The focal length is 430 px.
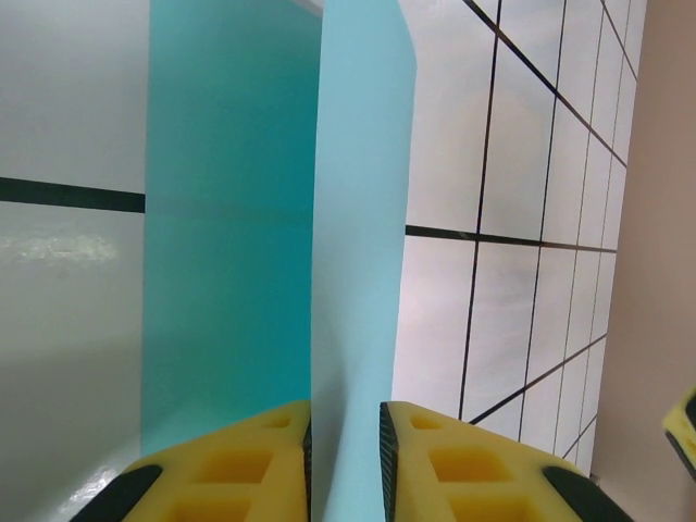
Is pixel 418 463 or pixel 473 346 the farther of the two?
pixel 473 346

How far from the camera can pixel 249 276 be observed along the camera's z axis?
0.113m

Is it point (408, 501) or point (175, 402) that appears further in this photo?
point (175, 402)

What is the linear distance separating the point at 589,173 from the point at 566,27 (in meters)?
0.135

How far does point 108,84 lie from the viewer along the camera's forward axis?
3.25 inches

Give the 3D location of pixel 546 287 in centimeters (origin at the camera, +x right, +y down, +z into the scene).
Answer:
(14.5, 1.7, 31.0)

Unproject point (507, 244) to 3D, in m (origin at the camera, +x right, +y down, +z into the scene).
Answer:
(0.092, -0.011, 0.245)

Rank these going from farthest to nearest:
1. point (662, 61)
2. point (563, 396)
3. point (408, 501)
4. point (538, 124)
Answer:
point (662, 61)
point (563, 396)
point (538, 124)
point (408, 501)

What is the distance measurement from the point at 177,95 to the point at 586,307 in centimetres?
43.2

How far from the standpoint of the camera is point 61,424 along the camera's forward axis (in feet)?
0.271

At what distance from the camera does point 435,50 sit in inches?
6.62

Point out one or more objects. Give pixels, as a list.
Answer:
- sheet (364, 218)

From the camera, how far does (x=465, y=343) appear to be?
0.217 meters

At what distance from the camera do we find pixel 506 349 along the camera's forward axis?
0.857 ft

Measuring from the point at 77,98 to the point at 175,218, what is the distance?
0.029 metres

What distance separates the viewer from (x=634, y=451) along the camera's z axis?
0.552 meters

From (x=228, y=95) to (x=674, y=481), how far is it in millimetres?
685

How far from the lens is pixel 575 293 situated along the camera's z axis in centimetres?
37.9
